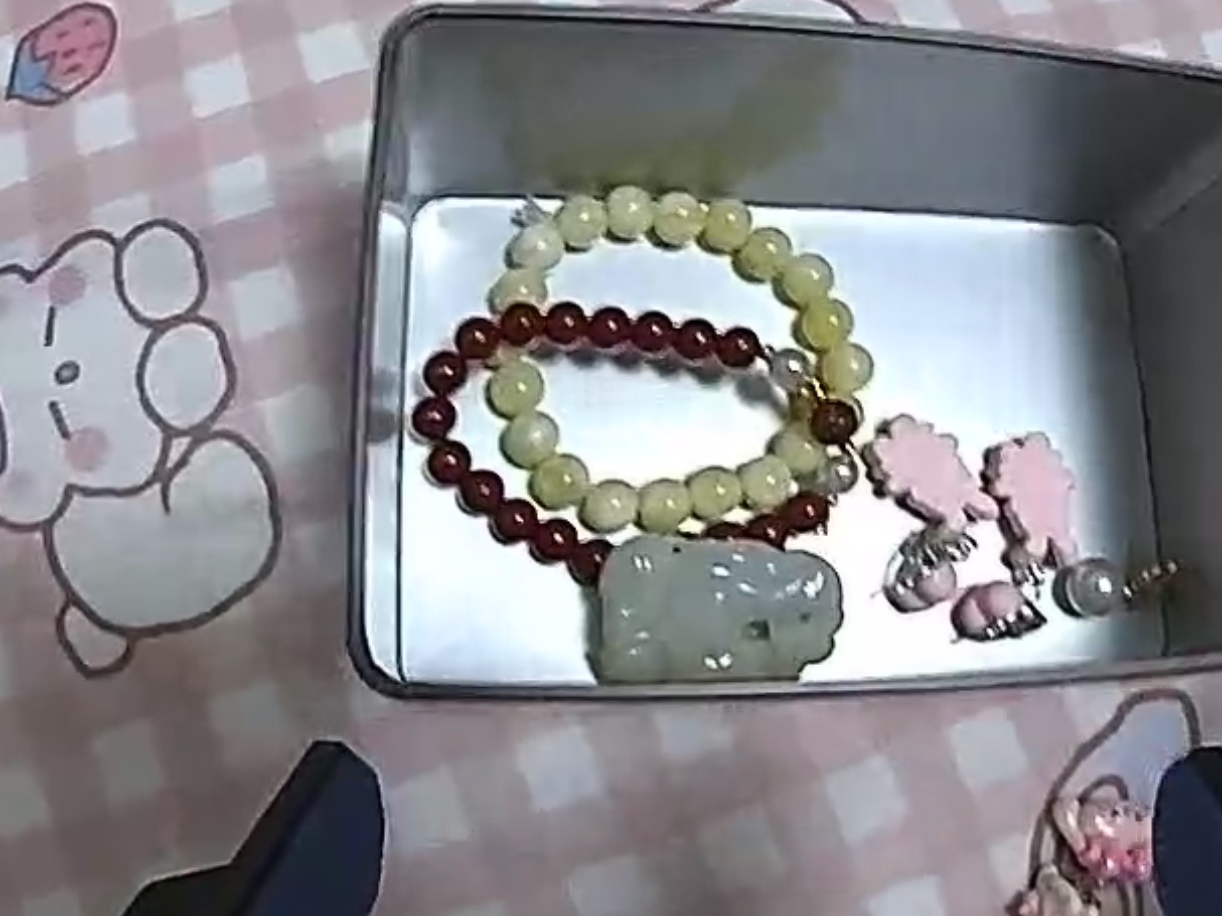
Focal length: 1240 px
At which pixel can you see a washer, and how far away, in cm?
I can't spot any washer.
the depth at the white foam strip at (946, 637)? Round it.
I can't find the white foam strip in this picture.
